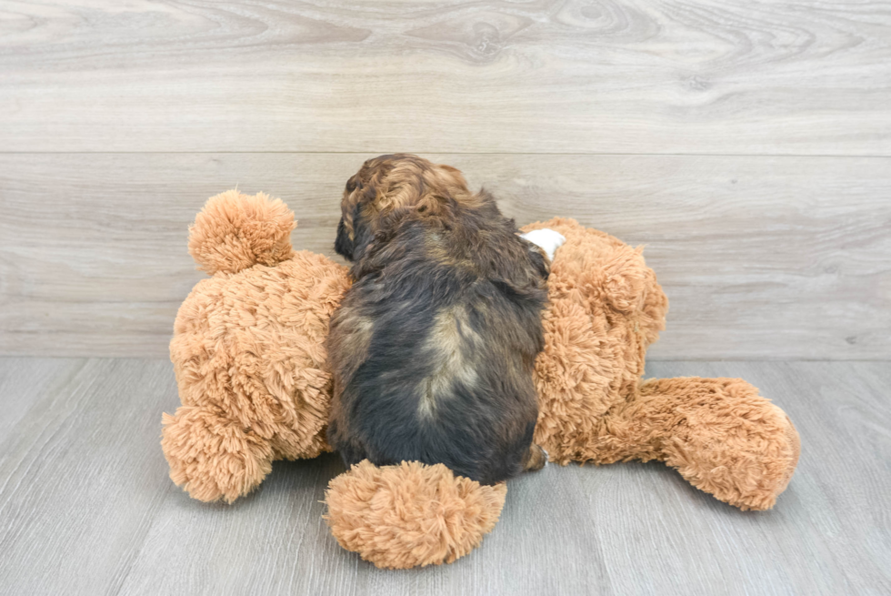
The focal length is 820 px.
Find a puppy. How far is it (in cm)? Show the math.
Pixel: (435, 324)
Edges: (414, 157), (455, 471)
Span in the image = √((455 − 414)² + (471 − 157)²) = 317 px
True span ≈ 22.6 cm
Depth = focal length × true span ÷ span in the image = 820 × 22.6 ÷ 317 = 58.5 cm
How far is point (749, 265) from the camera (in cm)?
80.5
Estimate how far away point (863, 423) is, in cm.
74.8
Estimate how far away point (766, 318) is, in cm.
83.3
